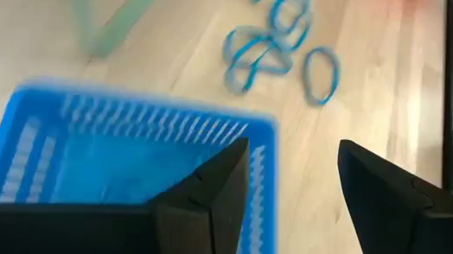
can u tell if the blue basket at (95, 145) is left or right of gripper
left

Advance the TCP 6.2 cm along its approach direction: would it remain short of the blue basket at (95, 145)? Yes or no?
yes

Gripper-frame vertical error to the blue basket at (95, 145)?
4.3 cm down

